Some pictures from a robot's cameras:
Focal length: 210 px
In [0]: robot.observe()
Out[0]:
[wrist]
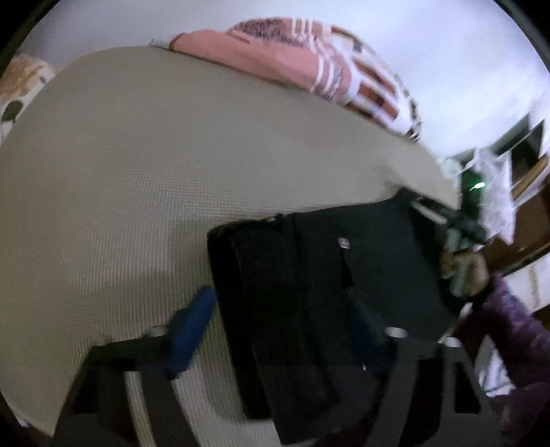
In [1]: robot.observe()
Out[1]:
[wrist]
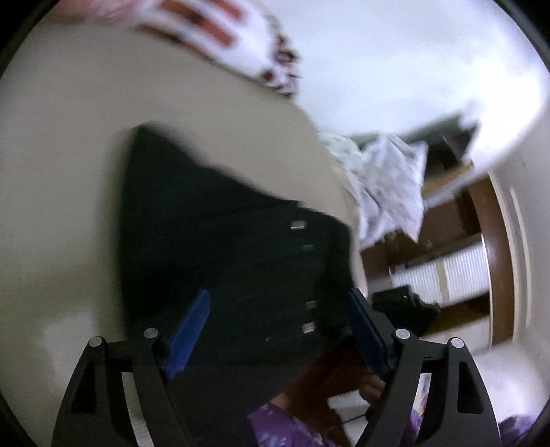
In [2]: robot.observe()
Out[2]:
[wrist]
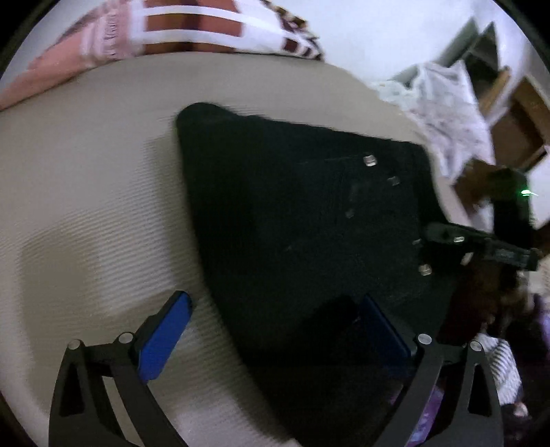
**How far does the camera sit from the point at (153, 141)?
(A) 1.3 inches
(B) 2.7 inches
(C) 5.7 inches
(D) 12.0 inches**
(C) 5.7 inches

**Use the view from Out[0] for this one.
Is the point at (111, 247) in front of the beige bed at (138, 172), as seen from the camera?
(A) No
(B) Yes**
(B) Yes

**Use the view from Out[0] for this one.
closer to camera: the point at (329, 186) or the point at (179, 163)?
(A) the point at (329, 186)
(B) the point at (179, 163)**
(B) the point at (179, 163)

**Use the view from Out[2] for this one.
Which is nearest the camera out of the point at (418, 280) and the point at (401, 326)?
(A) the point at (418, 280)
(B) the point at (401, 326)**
(B) the point at (401, 326)

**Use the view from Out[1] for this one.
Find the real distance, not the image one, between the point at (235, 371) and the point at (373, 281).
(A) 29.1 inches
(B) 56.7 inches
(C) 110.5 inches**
(C) 110.5 inches

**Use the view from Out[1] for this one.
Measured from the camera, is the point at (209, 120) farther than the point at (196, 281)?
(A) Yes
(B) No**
(A) Yes

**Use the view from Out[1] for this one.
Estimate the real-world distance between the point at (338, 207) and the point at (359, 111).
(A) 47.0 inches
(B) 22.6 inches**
(B) 22.6 inches

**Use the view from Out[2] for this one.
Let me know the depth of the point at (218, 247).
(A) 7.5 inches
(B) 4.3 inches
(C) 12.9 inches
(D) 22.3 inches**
(B) 4.3 inches

